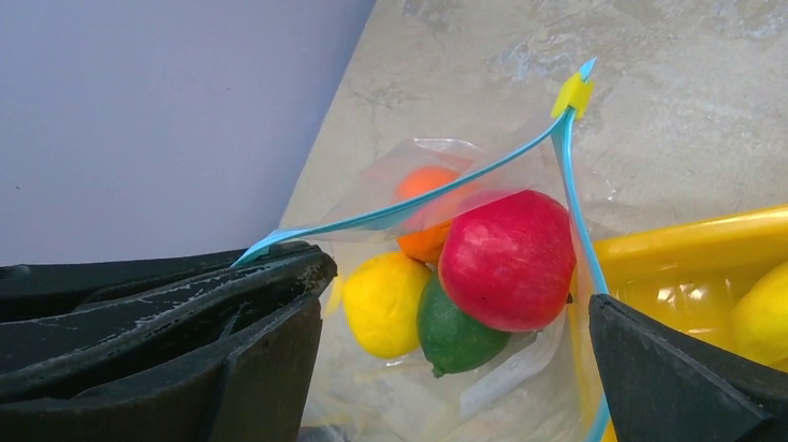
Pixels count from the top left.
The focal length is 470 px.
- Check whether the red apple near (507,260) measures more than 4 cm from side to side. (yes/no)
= Yes
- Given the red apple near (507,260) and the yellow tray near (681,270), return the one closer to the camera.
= red apple
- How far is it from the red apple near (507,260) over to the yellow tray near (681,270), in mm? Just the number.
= 108
